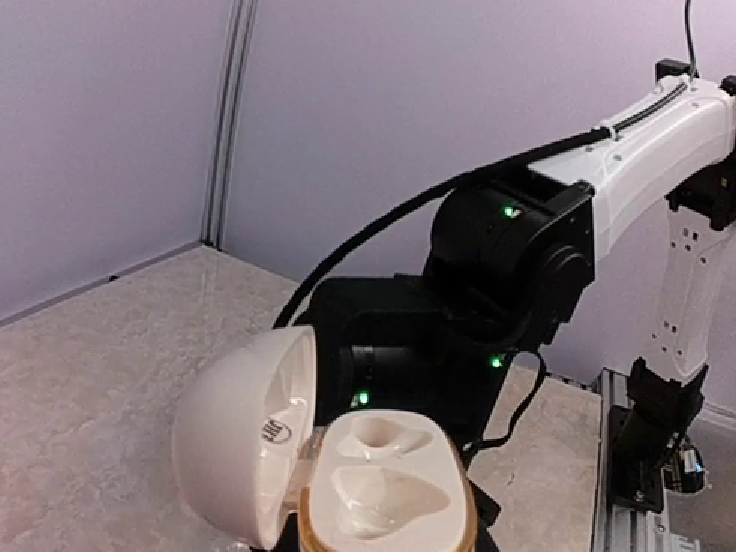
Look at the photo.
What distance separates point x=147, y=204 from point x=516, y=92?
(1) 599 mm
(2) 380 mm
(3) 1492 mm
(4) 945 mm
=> (1)
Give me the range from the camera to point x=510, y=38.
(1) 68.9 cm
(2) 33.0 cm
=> (1)
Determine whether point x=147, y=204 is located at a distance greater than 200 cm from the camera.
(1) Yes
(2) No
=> (2)
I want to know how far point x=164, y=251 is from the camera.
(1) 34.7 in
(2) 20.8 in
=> (1)
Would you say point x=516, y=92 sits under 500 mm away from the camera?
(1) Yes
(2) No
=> (2)
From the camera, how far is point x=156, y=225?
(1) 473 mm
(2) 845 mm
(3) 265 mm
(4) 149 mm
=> (2)
